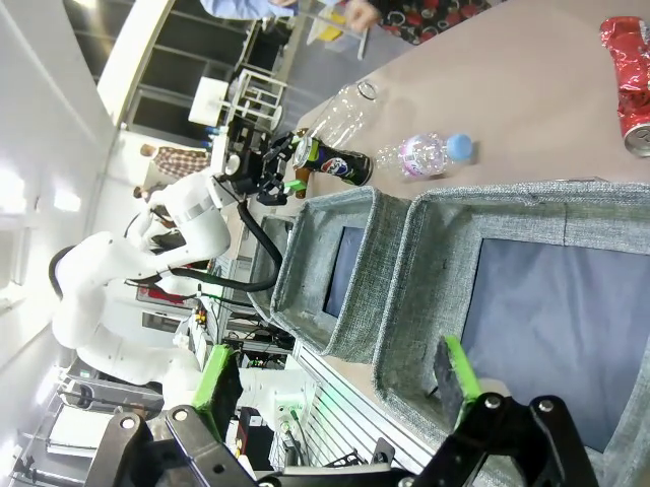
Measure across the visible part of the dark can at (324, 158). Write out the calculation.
True span ~ 14.0 cm
Opposite edges: (296, 150), (371, 172)
Span in pixels = sqrt((371 - 296)**2 + (172 - 150)**2) = 78 px
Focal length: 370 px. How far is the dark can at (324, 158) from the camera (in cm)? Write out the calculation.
Distance from the camera = focal length * true span / span in pixels = 370 * 14.0 / 78 = 66.4 cm
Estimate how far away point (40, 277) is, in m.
3.03
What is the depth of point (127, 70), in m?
4.69
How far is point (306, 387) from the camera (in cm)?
96.1
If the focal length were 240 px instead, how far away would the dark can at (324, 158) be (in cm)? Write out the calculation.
Distance from the camera = focal length * true span / span in pixels = 240 * 14.0 / 78 = 43.1 cm
